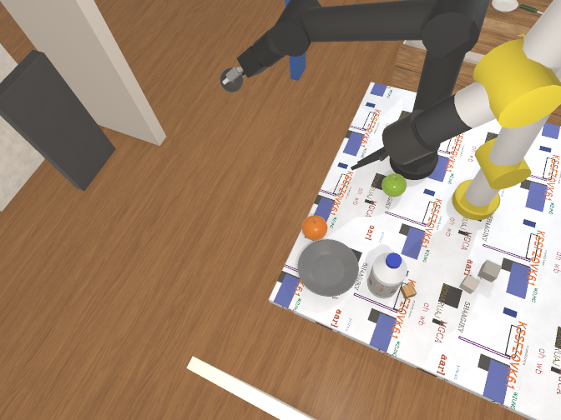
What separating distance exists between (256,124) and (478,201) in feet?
5.47

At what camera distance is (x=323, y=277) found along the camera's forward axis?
0.97m

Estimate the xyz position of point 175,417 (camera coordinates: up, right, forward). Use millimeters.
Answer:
(-911, -461, 1698)

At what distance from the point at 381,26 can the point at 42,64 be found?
5.545 ft

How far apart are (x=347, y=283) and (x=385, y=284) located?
115 mm

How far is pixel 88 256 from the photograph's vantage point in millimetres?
2098

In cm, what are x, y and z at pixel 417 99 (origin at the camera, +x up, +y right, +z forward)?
(24.2, 29.9, 88.1)

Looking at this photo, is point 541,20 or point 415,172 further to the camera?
point 415,172

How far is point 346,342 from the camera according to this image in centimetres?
179.5

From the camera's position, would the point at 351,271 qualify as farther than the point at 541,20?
Yes

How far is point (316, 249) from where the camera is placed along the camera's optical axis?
39.03 inches

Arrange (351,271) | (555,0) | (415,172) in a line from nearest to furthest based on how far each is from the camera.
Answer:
(555,0)
(351,271)
(415,172)

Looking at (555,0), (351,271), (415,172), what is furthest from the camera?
(415,172)

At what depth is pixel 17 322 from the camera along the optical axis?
195.3 cm

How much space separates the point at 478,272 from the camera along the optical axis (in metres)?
0.95

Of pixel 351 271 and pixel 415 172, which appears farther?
pixel 415 172

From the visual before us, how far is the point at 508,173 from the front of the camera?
0.83 m

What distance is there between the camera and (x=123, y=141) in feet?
8.07

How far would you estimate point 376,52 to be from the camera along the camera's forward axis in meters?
2.63

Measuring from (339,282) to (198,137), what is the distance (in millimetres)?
1721

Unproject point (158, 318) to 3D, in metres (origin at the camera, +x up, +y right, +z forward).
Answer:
(-0.539, -0.605, 1.907)

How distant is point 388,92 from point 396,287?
2.120ft

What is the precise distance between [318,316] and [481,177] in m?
0.48
